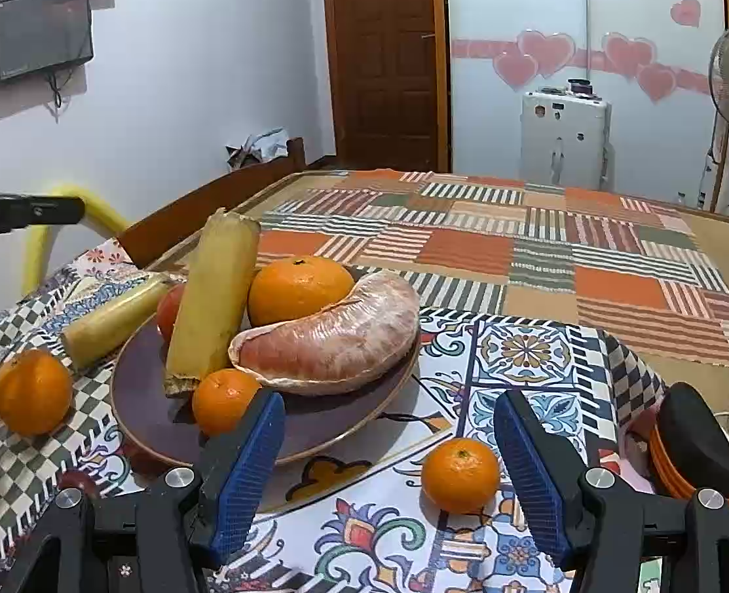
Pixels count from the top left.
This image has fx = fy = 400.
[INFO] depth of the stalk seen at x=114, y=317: 0.279 m
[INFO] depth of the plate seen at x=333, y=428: 0.179 m
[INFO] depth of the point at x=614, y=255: 0.741 m
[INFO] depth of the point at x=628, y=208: 0.972 m
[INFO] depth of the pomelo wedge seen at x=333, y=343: 0.203 m
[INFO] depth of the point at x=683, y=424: 0.263 m
